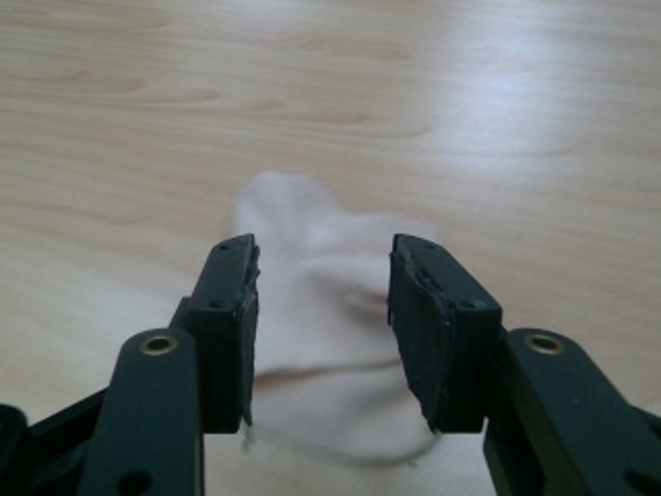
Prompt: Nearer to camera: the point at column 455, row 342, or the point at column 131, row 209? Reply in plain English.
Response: Of the point at column 455, row 342 and the point at column 131, row 209, the shallower in depth is the point at column 455, row 342.

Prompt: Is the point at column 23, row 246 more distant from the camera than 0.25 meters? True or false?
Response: false

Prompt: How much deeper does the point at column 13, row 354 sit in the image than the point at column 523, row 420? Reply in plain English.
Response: The difference in camera distance, the point at column 13, row 354 minus the point at column 523, row 420, is 0.10 meters.

